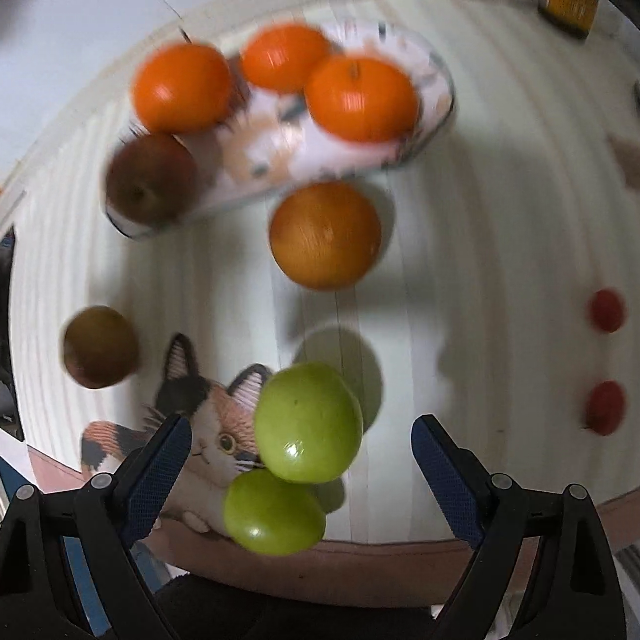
[request] Planning a pinch grasp: is the orange @ (x=325, y=230) narrower than the 7 cm finger gap?
[reply] yes
[request] How far into the scene is the orange @ (x=325, y=230), counting from the camera? Measure in cm.
[reply] 12.1 cm
